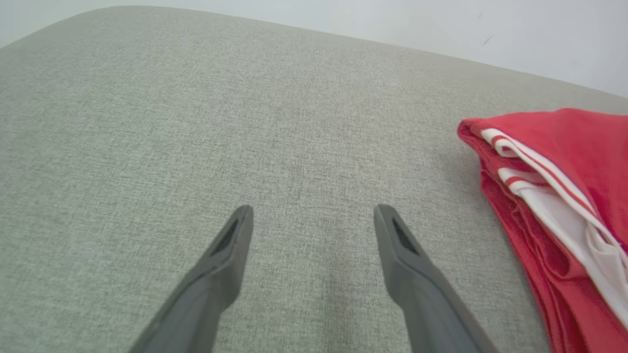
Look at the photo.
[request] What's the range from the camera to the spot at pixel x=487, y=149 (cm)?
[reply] 16.9 cm.
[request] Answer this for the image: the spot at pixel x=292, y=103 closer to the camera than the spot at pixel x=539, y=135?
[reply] No.
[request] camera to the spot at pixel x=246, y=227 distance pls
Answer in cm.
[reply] 9.9 cm.
